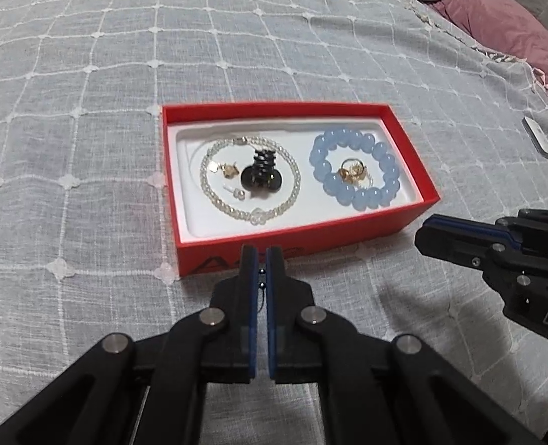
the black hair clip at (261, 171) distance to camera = 17.8 centimetres
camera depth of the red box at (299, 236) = 17.0 centimetres
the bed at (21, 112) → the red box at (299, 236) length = 26.8 centimetres
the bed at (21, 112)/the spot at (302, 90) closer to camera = the bed at (21, 112)
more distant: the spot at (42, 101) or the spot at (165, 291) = the spot at (42, 101)
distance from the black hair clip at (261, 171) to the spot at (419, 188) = 12.5 centimetres
